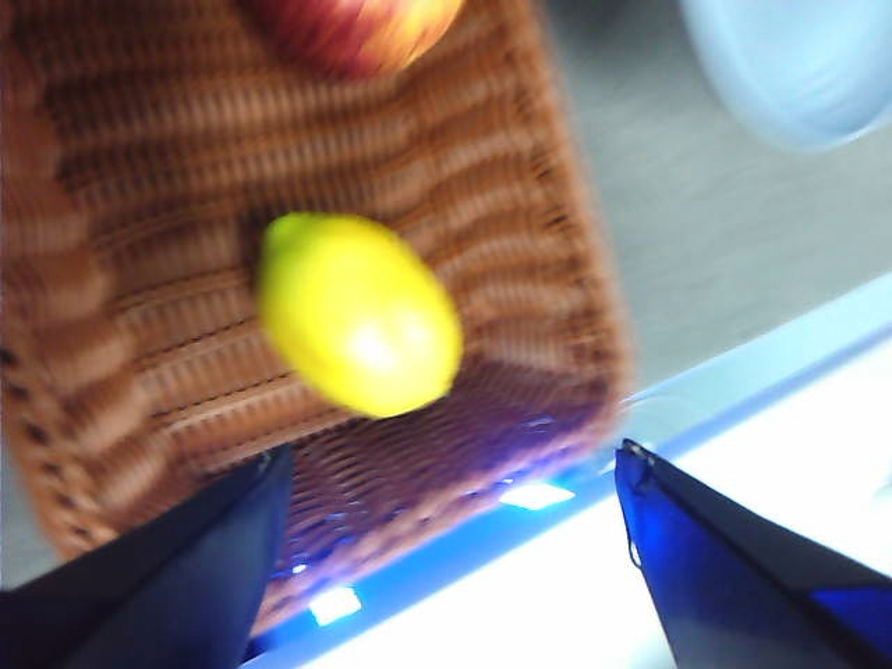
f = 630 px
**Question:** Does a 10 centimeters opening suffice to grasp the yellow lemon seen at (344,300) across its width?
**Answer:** yes

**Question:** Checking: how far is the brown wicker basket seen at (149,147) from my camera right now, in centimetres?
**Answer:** 22.0

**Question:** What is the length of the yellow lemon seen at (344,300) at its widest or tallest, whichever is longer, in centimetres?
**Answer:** 8.2

